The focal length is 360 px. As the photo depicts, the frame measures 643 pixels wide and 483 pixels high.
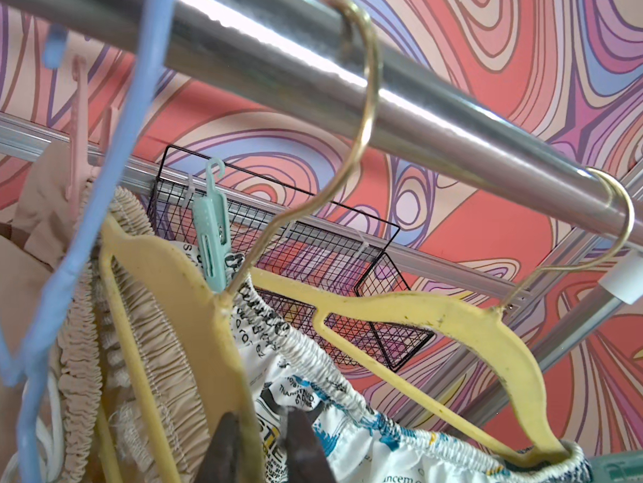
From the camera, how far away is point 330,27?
71mm

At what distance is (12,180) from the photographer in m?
0.376

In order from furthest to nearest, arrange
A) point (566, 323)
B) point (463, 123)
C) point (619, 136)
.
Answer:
point (619, 136), point (566, 323), point (463, 123)

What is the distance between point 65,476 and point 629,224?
262mm

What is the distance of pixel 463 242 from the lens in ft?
2.342

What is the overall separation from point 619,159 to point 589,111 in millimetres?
133

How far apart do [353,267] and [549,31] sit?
41.0 cm

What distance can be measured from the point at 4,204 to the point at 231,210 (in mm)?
284

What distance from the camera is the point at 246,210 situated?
49.2 cm

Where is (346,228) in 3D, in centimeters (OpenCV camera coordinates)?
(3.6, -2.0, 58.8)

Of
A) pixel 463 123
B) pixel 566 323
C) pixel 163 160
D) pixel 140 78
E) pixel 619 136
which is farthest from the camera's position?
pixel 619 136

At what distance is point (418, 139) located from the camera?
0.313ft

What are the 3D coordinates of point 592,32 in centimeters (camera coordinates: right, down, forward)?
(36.6, -27.2, 55.9)

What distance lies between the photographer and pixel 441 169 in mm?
111

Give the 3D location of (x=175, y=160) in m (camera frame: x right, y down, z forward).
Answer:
(-0.190, -0.098, 0.438)

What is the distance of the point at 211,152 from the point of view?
17.80 inches

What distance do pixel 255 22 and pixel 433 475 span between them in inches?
9.63

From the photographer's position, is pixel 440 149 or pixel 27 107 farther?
pixel 27 107

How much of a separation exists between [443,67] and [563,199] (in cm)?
41.9

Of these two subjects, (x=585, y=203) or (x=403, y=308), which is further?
(x=403, y=308)

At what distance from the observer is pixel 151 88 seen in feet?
0.199

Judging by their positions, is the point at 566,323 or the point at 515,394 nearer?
the point at 515,394

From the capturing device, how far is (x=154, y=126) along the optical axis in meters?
0.408
